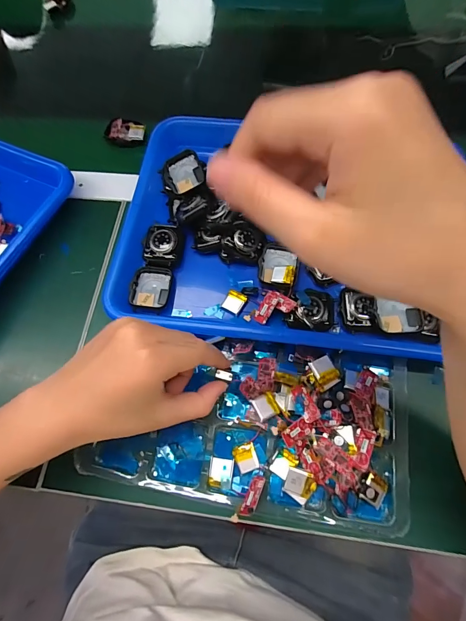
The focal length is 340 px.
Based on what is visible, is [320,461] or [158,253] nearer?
[320,461]

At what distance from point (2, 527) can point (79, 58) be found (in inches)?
63.60

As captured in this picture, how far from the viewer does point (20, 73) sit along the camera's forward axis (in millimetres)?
1137

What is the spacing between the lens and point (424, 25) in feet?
2.102

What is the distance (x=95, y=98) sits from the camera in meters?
1.315

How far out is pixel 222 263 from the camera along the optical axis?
32.8 centimetres

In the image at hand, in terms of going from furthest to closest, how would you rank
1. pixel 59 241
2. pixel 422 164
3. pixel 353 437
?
pixel 59 241
pixel 353 437
pixel 422 164

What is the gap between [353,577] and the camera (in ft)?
1.309

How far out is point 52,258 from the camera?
37.0cm

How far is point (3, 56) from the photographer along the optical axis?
42.63 inches

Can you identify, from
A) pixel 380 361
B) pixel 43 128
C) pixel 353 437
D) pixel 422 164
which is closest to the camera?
pixel 422 164

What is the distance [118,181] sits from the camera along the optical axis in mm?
424

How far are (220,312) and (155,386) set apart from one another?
12.1 centimetres

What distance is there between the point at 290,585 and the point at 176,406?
0.318m

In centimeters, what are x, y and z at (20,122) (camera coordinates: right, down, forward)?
(-78.8, -70.0, 124.4)

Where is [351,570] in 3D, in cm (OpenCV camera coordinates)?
(13.8, 30.2, 40.2)

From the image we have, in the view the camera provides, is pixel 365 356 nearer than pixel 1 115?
Yes

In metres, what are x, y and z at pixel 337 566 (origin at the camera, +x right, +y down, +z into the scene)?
(0.123, 0.299, 0.404)

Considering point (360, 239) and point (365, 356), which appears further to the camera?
point (365, 356)

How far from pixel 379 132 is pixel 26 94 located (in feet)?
4.948

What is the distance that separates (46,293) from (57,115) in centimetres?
126.9

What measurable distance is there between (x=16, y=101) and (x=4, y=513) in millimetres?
1391

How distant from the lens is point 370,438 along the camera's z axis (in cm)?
26.3
